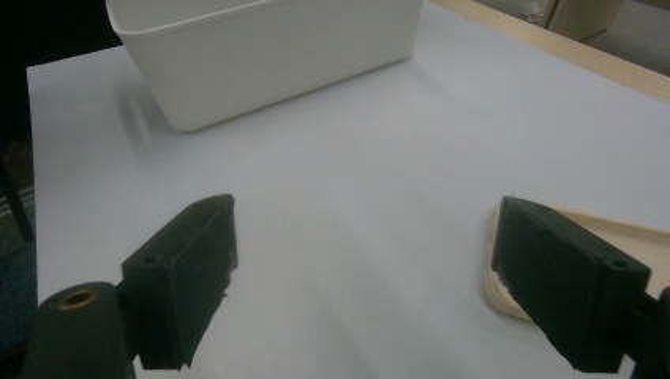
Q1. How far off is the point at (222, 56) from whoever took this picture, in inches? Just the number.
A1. 10.6

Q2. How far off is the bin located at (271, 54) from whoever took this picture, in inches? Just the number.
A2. 11.3

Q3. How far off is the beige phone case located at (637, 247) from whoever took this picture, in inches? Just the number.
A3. 8.2

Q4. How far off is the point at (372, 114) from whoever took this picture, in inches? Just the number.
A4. 12.2

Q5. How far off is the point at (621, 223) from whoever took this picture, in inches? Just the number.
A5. 8.5

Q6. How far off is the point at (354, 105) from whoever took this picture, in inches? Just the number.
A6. 12.6

